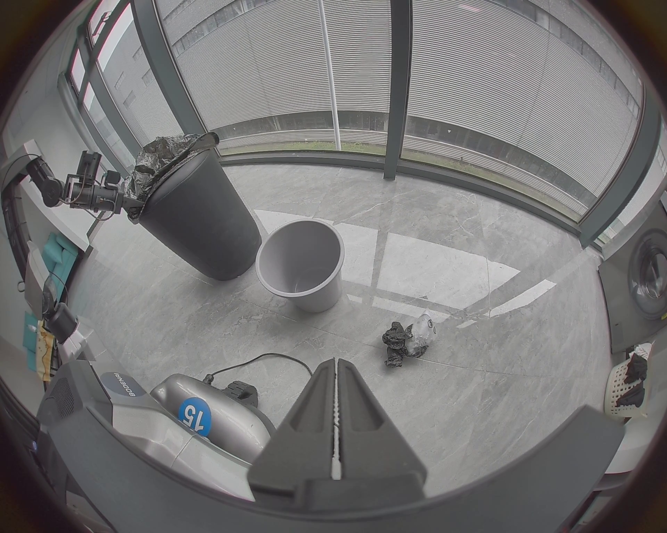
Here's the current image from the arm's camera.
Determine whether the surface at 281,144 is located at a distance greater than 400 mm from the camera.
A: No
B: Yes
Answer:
B
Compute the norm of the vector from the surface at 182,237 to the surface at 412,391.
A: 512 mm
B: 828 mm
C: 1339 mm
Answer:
B
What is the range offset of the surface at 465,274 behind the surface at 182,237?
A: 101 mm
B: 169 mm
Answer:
B
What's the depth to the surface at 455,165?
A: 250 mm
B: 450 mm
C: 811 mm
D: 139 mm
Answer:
C
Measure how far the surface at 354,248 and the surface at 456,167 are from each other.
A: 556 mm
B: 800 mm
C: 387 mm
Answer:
B
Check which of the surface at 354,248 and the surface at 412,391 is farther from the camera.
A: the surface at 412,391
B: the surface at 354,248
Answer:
B
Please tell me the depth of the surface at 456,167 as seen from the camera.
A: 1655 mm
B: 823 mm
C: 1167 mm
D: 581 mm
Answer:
B
